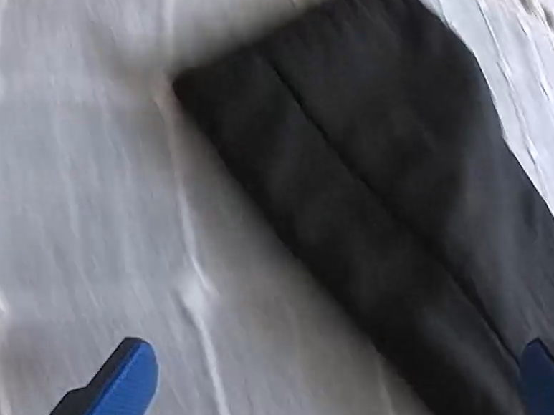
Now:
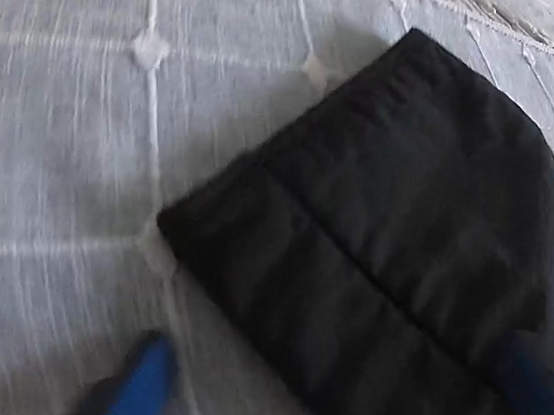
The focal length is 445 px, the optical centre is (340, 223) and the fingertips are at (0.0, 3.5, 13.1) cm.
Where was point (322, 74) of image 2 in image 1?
out of view
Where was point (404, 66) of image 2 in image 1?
out of view
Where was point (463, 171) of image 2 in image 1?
[406, 77]
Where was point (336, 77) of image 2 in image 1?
out of view
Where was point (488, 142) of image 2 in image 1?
[429, 59]
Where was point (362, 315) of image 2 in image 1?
[319, 166]
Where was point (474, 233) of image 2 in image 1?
[409, 124]
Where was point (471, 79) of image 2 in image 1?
[423, 12]
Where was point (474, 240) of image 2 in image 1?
[409, 128]
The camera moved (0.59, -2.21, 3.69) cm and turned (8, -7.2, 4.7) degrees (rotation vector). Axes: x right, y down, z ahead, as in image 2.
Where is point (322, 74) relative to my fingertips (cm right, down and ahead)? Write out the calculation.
In image 1: out of view, so can't triangulate
Depth ≈ 16.3 cm
Right of the camera ≈ -0.7 cm
Down from the camera ≈ -5.7 cm
From the fingertips = (right, down, depth) − fingertips = (-0.7, -5.7, 16.3) − (0.0, 3.5, 13.1) = (-0.7, -9.2, 3.2) cm
Would closing now pinch that exact spot? no
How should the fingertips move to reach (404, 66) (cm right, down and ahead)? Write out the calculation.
In image 1: out of view, so can't triangulate
Depth ≈ 18.1 cm
Right of the camera ≈ 2.8 cm
Down from the camera ≈ -6.7 cm
From the fingertips = (right, down, depth) − fingertips = (2.8, -6.7, 18.1) − (0.0, 3.5, 13.1) = (2.8, -10.2, 5.0) cm
Would closing now pinch that exact spot? no
